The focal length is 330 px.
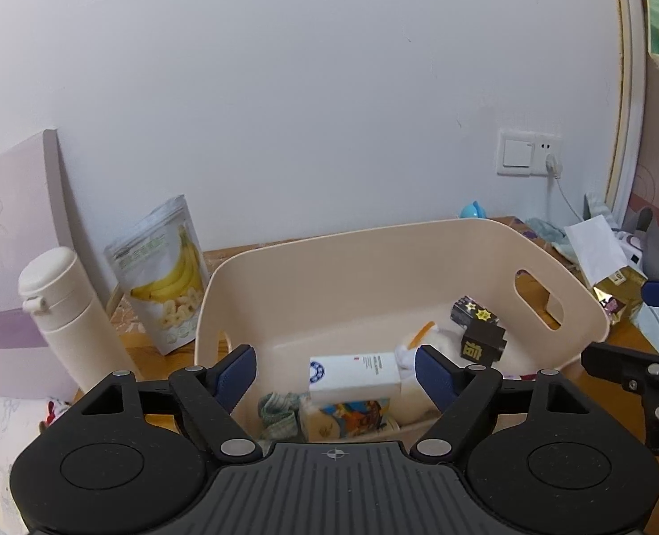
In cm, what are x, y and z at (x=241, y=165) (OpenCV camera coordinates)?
(-13.9, -16.1, 49.5)

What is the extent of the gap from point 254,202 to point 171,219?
201mm

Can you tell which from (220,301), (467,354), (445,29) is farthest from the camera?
(445,29)

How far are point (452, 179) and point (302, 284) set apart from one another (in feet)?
1.246

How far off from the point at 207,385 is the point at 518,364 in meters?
0.310

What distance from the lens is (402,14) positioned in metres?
0.398

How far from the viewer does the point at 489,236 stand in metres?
0.327

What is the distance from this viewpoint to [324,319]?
0.356 metres

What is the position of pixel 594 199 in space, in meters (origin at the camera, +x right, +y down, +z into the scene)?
(0.640, -0.167, 0.608)

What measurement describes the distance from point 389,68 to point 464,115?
156 mm

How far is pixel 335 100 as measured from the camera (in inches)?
18.27

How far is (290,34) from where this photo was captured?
0.400m

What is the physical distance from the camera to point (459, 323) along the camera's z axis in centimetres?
35.7

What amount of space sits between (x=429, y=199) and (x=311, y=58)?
31.7cm

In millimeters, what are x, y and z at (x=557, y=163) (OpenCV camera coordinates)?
(455, -211, 531)

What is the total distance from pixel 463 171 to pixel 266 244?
0.377 m

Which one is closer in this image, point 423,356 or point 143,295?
point 423,356

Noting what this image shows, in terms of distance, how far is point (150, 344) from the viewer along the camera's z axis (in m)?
0.371

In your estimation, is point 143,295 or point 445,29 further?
point 445,29

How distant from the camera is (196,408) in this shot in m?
0.075

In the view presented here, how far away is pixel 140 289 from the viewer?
317mm

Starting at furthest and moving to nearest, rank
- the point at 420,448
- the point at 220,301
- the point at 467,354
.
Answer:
1. the point at 467,354
2. the point at 220,301
3. the point at 420,448
